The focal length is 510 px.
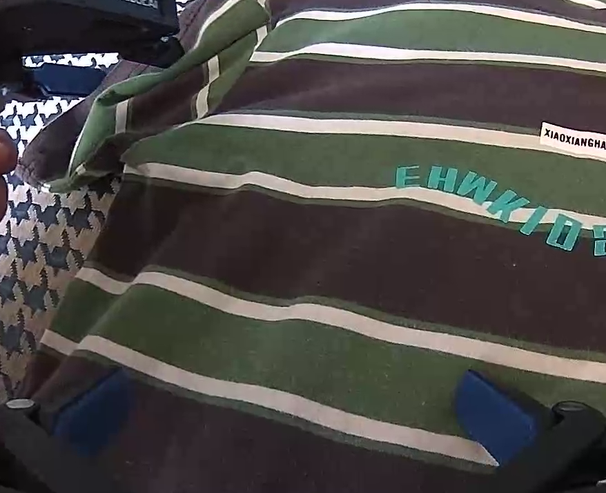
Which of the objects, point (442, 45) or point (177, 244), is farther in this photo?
point (442, 45)

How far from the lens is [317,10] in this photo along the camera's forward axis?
0.26 m

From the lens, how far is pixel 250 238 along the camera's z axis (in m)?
0.19

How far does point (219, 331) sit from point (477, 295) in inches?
3.45

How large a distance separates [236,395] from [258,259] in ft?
0.17

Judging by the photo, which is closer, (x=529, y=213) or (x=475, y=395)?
(x=475, y=395)

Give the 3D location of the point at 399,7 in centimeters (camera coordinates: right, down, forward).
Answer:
(4.9, -12.1, 23.8)

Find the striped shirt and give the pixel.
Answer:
(426, 257)

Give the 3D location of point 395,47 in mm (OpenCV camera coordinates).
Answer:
(43, -93, 226)

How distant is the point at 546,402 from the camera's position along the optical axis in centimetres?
13.5

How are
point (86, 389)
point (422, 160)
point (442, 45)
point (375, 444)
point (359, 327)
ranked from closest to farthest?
1. point (86, 389)
2. point (375, 444)
3. point (359, 327)
4. point (422, 160)
5. point (442, 45)

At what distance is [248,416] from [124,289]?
0.08 meters

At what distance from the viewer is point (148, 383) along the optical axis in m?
0.17

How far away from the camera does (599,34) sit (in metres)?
0.20

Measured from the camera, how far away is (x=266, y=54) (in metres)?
0.24

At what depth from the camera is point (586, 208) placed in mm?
165

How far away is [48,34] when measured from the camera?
0.16 meters

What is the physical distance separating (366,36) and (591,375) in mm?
180
